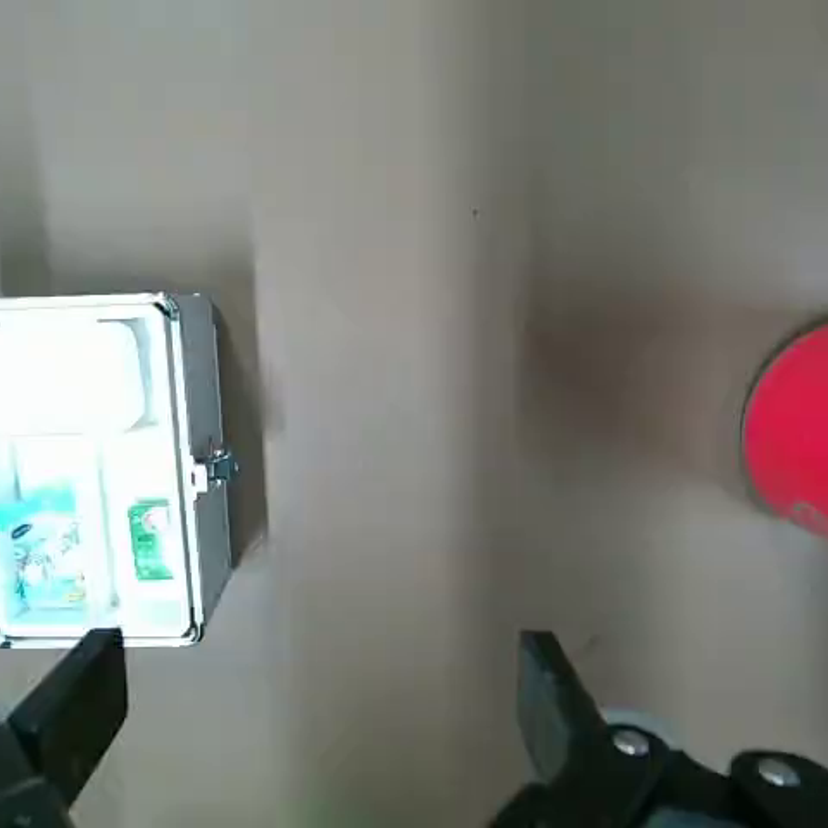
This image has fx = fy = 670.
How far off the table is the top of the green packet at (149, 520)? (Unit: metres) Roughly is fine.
It reaches 0.10 meters.

